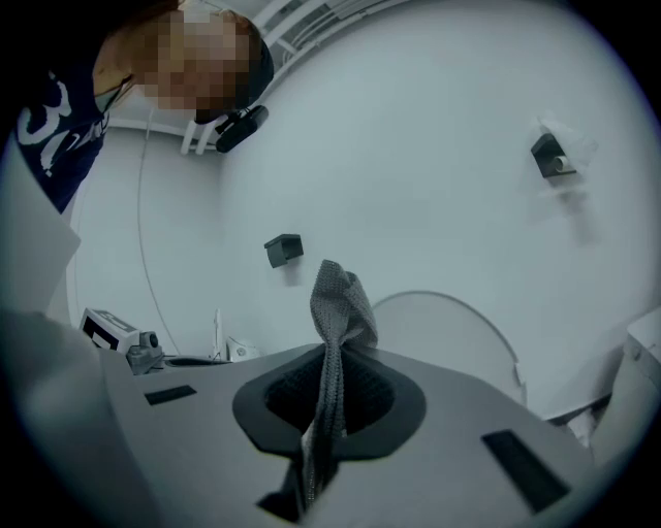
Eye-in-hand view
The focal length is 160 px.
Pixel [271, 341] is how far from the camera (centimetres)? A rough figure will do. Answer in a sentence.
The camera sees pixel [271, 341] at a depth of 103 centimetres.
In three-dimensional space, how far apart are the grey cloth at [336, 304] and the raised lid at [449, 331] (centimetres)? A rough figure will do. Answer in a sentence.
The real-world distance between the grey cloth at [336, 304] and the raised lid at [449, 331] is approximately 18 centimetres.
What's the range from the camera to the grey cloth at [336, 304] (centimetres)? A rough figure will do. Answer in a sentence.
The range from the camera to the grey cloth at [336, 304] is 10 centimetres.
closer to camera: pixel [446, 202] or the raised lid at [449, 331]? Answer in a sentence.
Between pixel [446, 202] and the raised lid at [449, 331], the one that comes first in depth is the raised lid at [449, 331].
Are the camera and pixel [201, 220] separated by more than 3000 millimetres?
No
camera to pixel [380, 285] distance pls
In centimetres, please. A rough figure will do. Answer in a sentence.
Seen from the camera, pixel [380, 285] lies at a depth of 54 centimetres.
